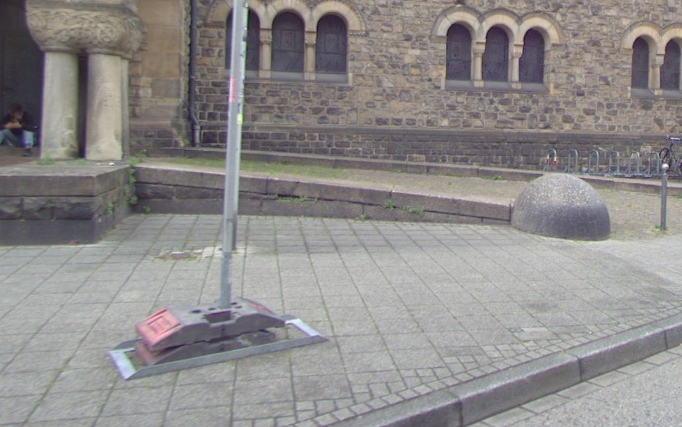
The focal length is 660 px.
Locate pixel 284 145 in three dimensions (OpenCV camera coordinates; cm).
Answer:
(-128, -154, 1573)

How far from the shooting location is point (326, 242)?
7324 mm

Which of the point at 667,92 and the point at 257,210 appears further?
the point at 667,92

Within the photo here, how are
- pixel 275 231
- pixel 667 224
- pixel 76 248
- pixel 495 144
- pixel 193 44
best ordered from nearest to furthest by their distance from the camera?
1. pixel 76 248
2. pixel 275 231
3. pixel 667 224
4. pixel 193 44
5. pixel 495 144

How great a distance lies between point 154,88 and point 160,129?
80 centimetres

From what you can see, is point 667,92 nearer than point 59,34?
No

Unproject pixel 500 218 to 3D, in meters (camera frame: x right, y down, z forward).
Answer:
(2.09, 0.08, 8.49)

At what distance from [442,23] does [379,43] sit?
1672mm

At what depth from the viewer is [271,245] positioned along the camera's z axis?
707 cm

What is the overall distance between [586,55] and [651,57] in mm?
2218

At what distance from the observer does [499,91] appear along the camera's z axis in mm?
16286

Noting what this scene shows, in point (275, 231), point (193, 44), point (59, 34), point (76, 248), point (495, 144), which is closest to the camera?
point (76, 248)

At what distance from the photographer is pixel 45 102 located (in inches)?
335

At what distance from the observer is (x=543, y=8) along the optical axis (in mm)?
16095

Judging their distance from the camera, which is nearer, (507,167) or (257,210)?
(257,210)

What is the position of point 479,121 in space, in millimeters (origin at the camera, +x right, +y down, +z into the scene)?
(3516, -2214, 16287)

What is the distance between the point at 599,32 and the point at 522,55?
7.08 ft

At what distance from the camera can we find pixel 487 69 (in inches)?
653

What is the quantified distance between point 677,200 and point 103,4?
33.3 feet

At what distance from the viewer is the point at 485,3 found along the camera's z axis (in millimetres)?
15961

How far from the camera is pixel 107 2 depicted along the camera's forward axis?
8.37 m

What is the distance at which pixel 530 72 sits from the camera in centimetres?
1673

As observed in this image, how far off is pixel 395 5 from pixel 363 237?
9.72 meters
